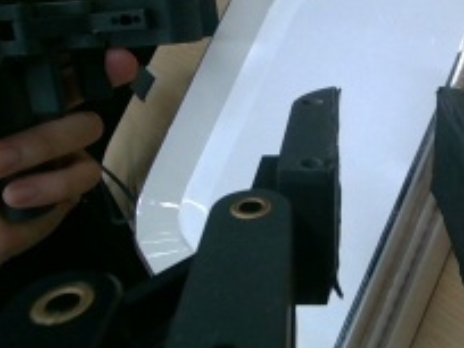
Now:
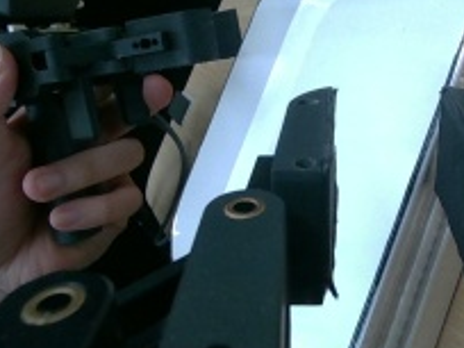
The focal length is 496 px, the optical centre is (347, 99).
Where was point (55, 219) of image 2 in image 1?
[9, 196]
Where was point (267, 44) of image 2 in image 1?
[245, 25]
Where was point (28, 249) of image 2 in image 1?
out of view
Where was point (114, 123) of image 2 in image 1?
[77, 95]
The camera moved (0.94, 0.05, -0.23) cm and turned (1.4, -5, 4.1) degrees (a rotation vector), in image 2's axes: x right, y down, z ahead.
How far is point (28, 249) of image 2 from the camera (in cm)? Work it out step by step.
Match in image 1: out of view, so can't triangulate
Depth ≈ 25.7 cm
